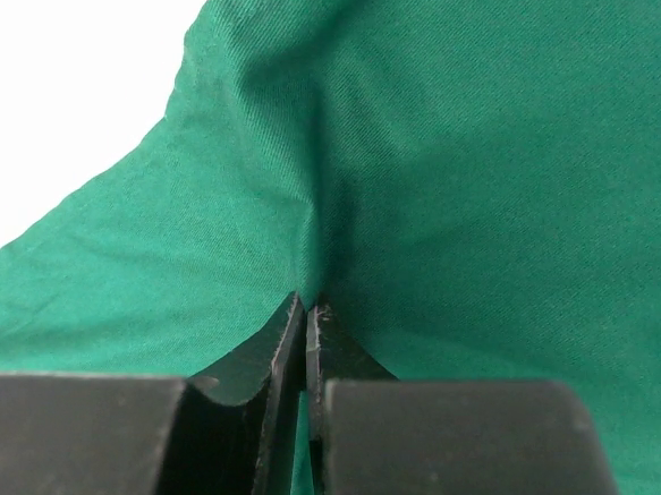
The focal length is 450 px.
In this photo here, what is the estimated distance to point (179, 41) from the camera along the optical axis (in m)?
0.143

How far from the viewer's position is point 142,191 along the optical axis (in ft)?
0.505

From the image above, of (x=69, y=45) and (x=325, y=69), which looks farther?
(x=69, y=45)

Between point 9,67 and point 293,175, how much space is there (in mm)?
126

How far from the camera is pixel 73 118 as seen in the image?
6.39 inches

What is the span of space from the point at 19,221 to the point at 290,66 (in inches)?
5.57

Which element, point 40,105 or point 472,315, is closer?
point 472,315

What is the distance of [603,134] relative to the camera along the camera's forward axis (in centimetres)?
11.5

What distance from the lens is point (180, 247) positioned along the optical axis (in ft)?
0.505

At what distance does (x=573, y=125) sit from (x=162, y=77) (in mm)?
126

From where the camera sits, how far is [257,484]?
0.201 ft

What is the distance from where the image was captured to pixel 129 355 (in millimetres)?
181

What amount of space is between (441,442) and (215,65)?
0.382ft

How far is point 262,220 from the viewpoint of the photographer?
140 mm

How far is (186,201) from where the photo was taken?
0.149 meters

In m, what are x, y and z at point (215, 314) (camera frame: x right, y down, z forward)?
(-0.042, 0.025, 0.162)

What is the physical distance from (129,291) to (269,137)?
91 mm

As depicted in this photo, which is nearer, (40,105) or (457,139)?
(457,139)

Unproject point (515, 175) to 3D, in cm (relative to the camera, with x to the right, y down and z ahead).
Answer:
(5.0, -2.0, 12.1)

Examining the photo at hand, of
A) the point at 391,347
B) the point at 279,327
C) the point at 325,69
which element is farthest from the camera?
the point at 391,347

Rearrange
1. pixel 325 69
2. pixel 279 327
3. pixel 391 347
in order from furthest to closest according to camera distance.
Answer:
1. pixel 391 347
2. pixel 325 69
3. pixel 279 327

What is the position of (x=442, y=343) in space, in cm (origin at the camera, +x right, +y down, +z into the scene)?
(3.7, 3.2, 14.6)

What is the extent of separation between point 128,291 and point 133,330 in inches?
0.69
